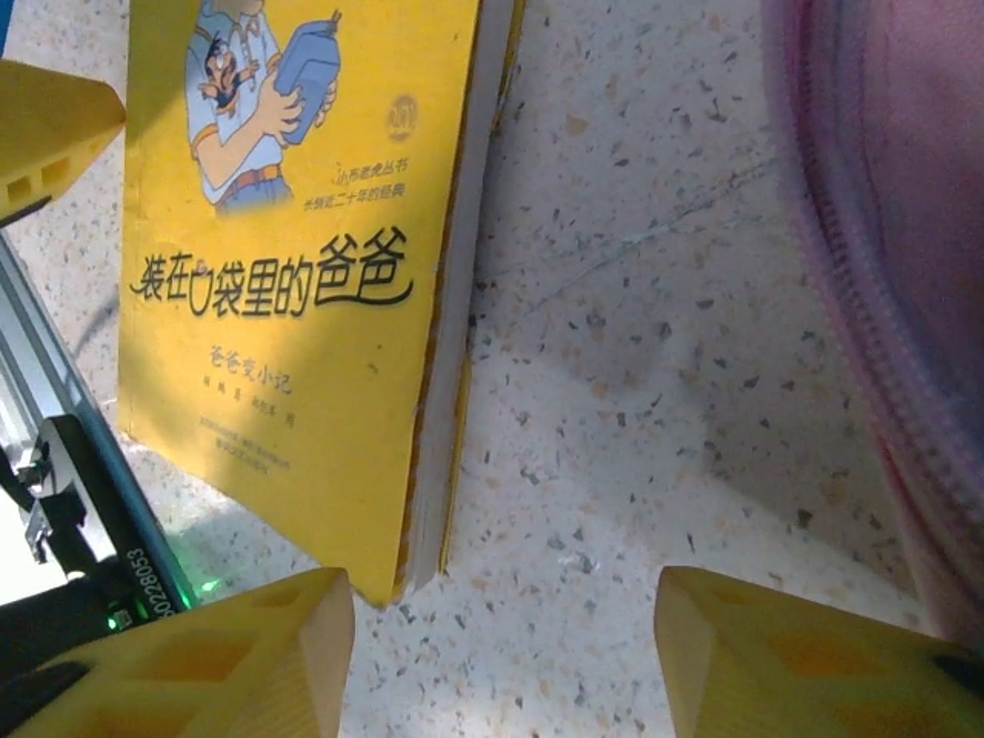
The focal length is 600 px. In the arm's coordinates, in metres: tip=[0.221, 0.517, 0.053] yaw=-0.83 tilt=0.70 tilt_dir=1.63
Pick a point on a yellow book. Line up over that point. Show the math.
Yellow book: at (309, 134)
Where the gripper would land: (605, 533)
Error right in the image ≈ -0.068 m
Error up in the image ≈ 0.092 m
Image right, in the arm's axes = (cos(yaw), sin(yaw)) = (cos(-0.83), sin(-0.83)) = (0.675, -0.738)
Image up, in the arm's axes = (-sin(yaw), cos(yaw)) = (0.738, 0.675)
Move = error right × image right + error up × image up = -0.068 × (0.675, -0.738) + 0.092 × (0.738, 0.675) = (0.022, 0.112) m
Target = tip + move = (0.221, 0.517) + (0.022, 0.112) = (0.243, 0.629) m
Length of the move = √(0.022² + 0.112²) = 0.114 m
Lined up already (within 0.02 m)? 0.114 ≥ 0.02, so no
